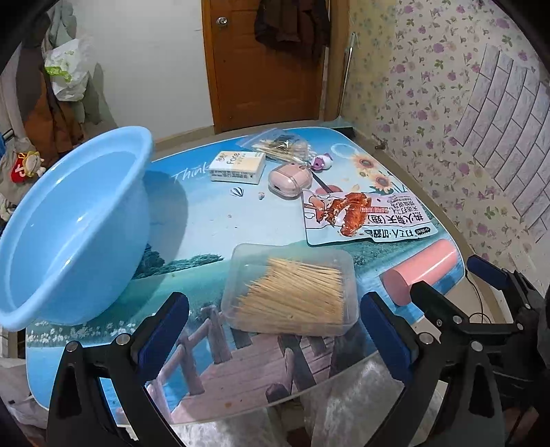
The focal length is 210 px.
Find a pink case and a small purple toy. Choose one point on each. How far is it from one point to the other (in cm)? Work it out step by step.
Pink case: at (289, 179), depth ≈ 22.1 cm
Small purple toy: at (323, 162), depth ≈ 26.4 cm
Gap in the image plane ≈ 6.2 cm
Depth gap = 26.4 - 22.1 = 4.3 cm
Total distance = √(gap in the image plane² + depth gap²) = √(6.2² + 4.3²) = 7.5 cm
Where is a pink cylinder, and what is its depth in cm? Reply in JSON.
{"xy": [428, 266], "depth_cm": 14.9}
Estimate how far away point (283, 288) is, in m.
0.160
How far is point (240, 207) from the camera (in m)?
0.230
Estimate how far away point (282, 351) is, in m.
0.137
